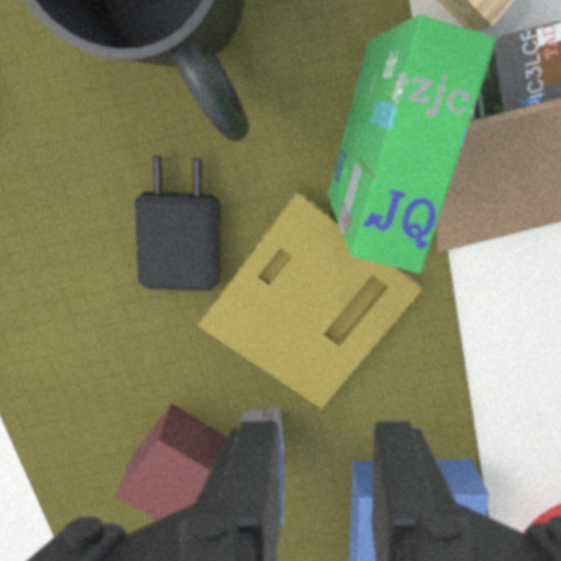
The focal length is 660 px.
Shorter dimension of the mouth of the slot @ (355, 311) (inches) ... 0.5 in
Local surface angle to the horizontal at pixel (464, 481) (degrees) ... 90 degrees
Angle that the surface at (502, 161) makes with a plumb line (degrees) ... 48 degrees
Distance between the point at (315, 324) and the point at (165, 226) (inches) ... 3.6 in
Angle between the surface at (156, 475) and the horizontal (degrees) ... 0 degrees
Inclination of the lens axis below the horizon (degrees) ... 74 degrees
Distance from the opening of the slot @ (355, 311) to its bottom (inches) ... 0.4 in
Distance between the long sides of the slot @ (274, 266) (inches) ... 0.3 in
